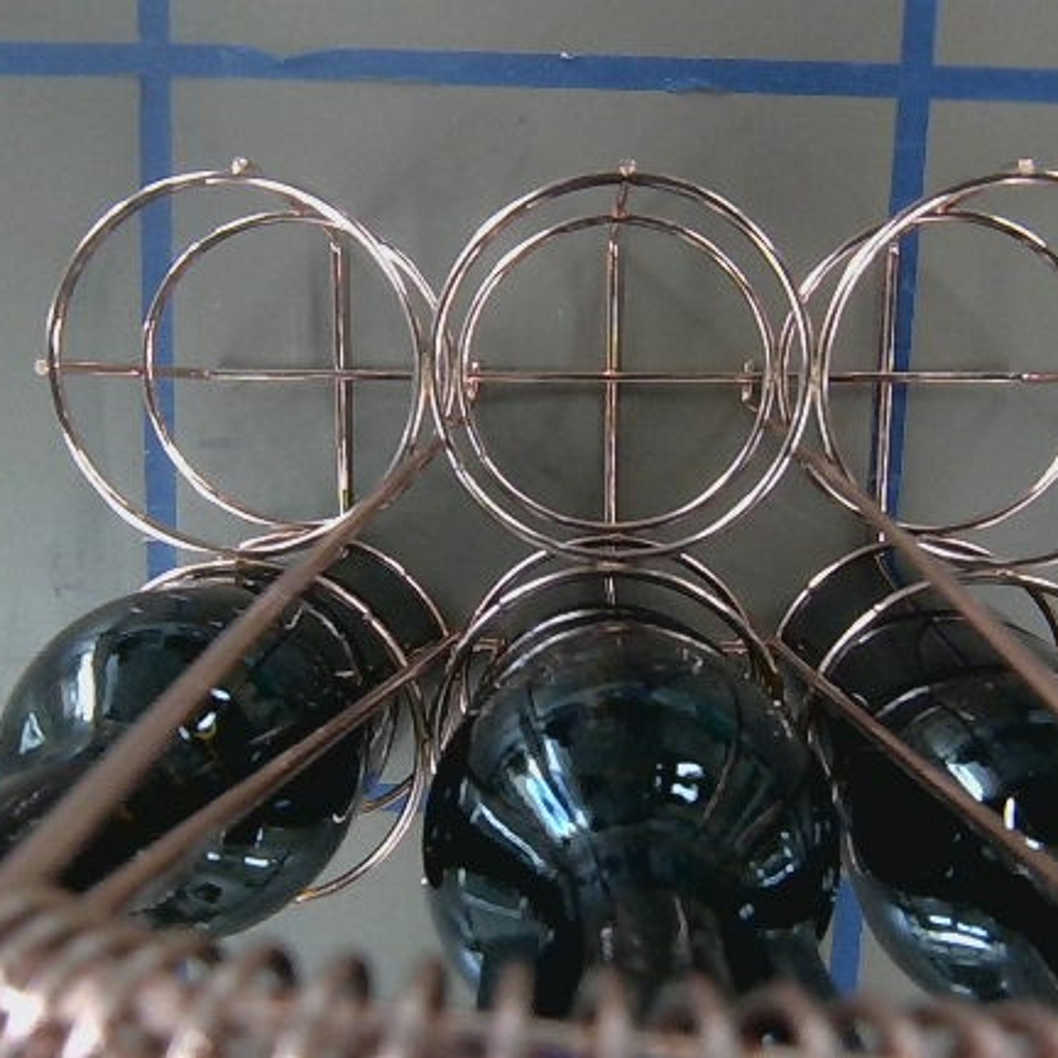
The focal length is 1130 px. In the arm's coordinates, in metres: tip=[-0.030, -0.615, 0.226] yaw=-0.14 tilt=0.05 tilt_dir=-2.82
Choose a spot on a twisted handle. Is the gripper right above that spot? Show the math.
Twisted handle: at (513, 1054)
Where the gripper would land: (631, 685)
Error right in the image ≈ -0.015 m
Error up in the image ≈ 0.019 m, after correcting for the viewing angle (in raw pixels, the point is below the landing spot)
Image right, in the arm's axes = (cos(yaw), sin(yaw)) = (cos(-0.14), sin(-0.14)) = (0.990, -0.140)
Image up, in the arm's axes = (-sin(yaw), cos(yaw)) = (0.140, 0.990)
Move = error right × image right + error up × image up = -0.015 × (0.990, -0.140) + 0.019 × (0.140, 0.990) = (-0.012, 0.021) m
Target = tip + move = (-0.030, -0.615) + (-0.012, 0.021) = (-0.042, -0.594) m
Distance to move = √((-0.012)² + 0.021²) = 0.024 m
Lined up (within 0.02 m)? 0.024 ≥ 0.02, so no
